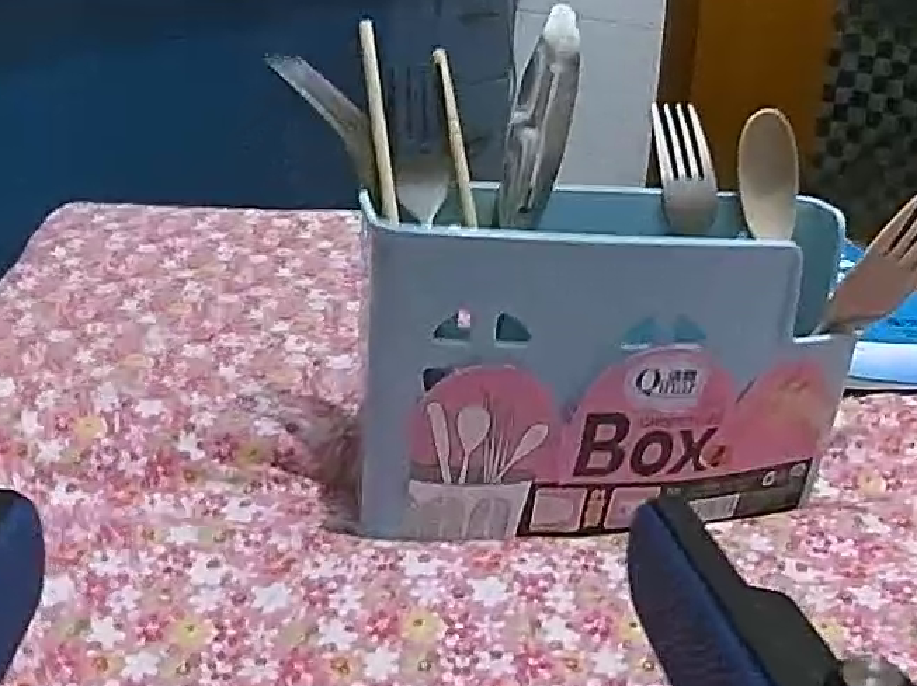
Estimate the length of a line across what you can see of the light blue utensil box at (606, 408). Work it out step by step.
Real span ≈ 13.0 cm
Opposite edges: (606, 188), (606, 532)
Apparent span = 532 - 188 = 344 px
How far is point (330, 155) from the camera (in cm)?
111.4
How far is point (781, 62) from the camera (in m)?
1.323
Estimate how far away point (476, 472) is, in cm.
28.8
